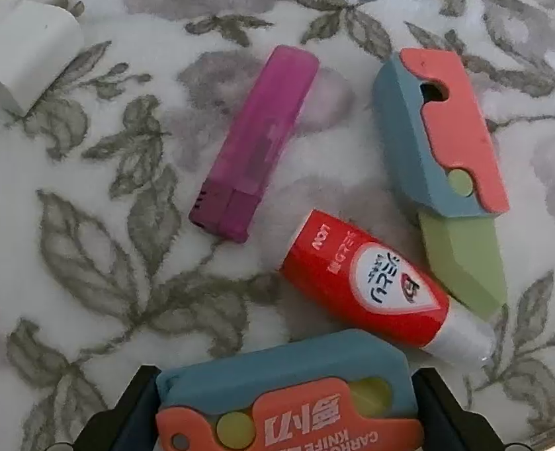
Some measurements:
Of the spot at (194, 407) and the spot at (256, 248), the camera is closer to the spot at (194, 407).
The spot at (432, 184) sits 127 mm from the camera.
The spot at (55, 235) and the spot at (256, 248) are 72 mm apart.
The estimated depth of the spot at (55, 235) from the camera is 128 mm.
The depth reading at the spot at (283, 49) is 149 mm.
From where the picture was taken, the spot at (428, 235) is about 129 mm away.
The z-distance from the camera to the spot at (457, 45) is 173 mm.
